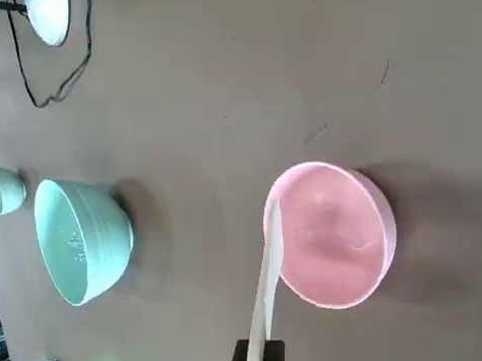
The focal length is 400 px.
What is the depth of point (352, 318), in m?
0.38
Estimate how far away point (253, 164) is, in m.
0.43
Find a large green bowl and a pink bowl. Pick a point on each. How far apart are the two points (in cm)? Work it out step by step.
Large green bowl: at (83, 230), depth ≈ 53.8 cm
Pink bowl: at (339, 225), depth ≈ 35.8 cm
Offset across the image ≈ 32.5 cm
Depth offset = 53.8 − 35.8 = 18.0 cm
Distance = √(offset across the image² + depth offset²) = √(32.5² + 18.0²) = 37.2 cm
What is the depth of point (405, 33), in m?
0.29
